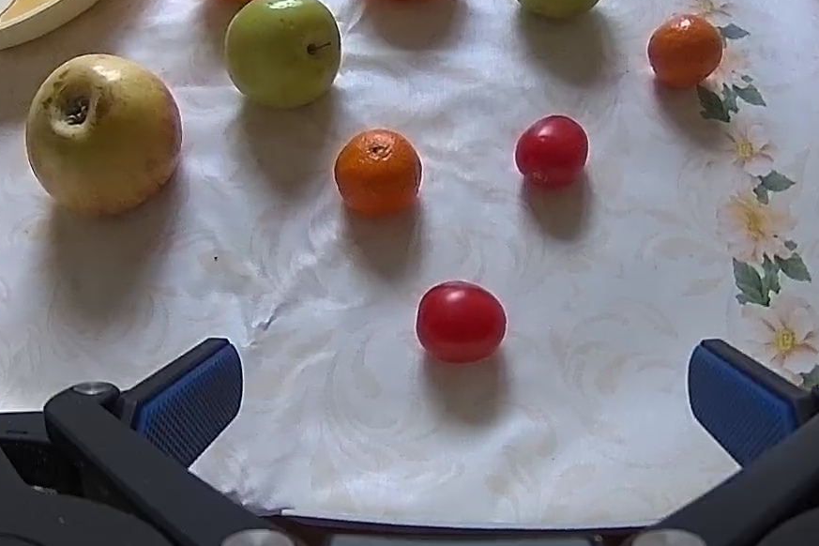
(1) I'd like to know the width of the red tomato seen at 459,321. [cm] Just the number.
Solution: 3.3
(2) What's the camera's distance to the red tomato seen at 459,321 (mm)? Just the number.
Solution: 247
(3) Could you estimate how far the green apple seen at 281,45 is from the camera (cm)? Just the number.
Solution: 29.0
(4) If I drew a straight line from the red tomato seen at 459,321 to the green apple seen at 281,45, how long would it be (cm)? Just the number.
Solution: 13.9
